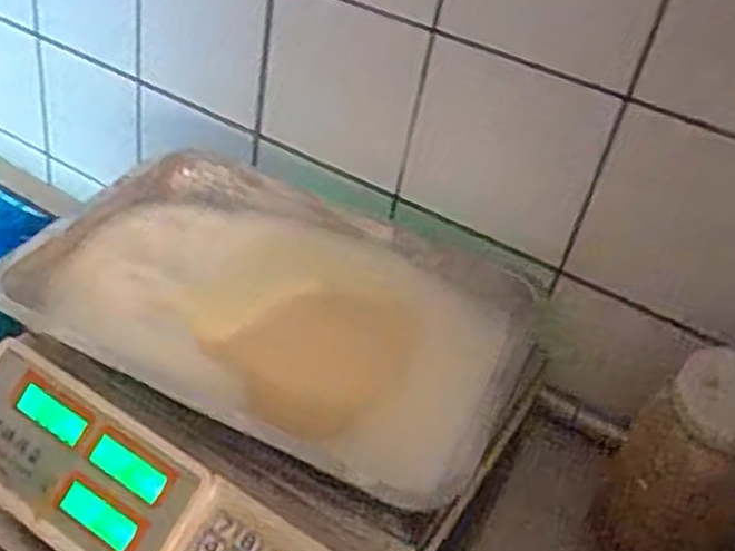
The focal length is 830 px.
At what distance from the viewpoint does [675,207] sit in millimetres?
678

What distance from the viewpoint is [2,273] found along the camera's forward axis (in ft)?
1.812

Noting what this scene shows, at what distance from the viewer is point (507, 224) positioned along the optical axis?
0.749 meters

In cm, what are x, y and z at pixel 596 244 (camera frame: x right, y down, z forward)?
(19.8, -2.7, 74.8)

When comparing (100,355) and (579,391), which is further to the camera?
(579,391)

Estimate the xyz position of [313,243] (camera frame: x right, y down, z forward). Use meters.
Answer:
(-0.044, -0.026, 0.676)

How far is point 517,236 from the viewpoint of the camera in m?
0.752

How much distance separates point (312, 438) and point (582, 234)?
356 mm

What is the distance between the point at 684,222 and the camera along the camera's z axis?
2.248 ft

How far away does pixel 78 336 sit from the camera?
0.524m

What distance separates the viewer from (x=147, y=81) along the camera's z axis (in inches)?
33.17

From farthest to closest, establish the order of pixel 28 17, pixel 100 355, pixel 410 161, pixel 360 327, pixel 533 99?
1. pixel 28 17
2. pixel 410 161
3. pixel 533 99
4. pixel 360 327
5. pixel 100 355

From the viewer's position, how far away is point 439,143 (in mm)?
734

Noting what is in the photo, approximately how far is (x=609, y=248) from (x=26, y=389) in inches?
19.37

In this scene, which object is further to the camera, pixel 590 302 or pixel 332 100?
pixel 332 100

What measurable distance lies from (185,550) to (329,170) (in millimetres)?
383

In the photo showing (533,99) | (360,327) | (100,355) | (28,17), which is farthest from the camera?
(28,17)

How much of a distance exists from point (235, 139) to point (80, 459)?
379 millimetres

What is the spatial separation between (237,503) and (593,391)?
0.338 metres

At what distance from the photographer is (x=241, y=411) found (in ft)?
1.639

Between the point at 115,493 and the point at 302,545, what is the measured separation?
0.129 metres

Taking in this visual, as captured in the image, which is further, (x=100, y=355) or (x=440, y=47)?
(x=440, y=47)

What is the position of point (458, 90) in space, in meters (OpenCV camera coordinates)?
(0.073, -0.151, 0.689)
